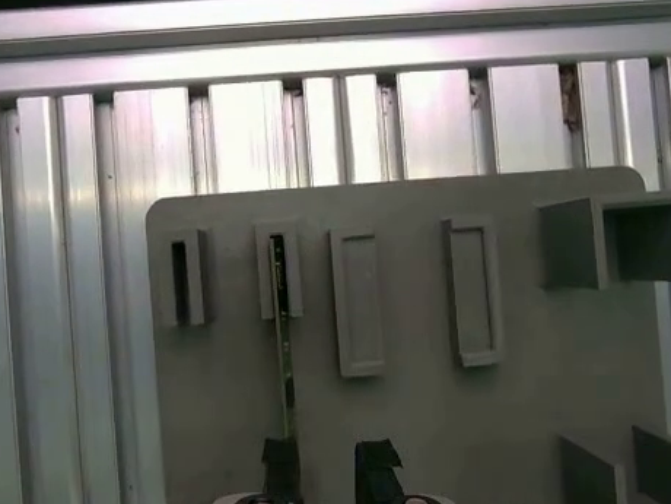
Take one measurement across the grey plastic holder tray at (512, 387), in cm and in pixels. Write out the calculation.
Physical size ≈ 20.5 cm
Edge pixels: (160, 399), (658, 360)
Size in pixels = √((658 - 160)² + (399 - 360)²) = 500 px
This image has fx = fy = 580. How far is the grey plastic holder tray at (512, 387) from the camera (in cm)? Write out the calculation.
Depth = focal length · physical size / size in pixels = 580 · 20.5 / 500 = 23.8 cm
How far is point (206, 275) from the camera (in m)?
0.22
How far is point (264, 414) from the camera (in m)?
0.23
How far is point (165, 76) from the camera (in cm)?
24.2
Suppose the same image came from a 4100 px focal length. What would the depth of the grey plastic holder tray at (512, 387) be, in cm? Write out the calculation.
Depth = focal length · physical size / size in pixels = 4100 · 20.5 / 500 = 168.1 cm
